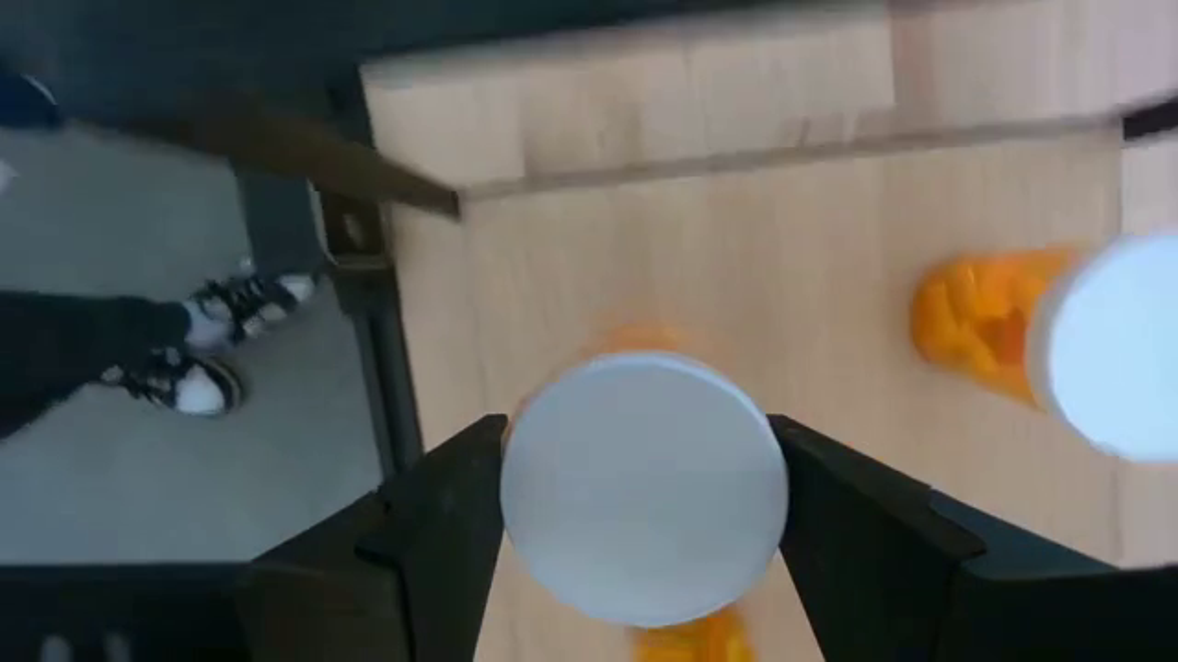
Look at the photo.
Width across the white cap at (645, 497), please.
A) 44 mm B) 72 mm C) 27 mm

A

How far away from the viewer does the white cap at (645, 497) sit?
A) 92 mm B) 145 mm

A

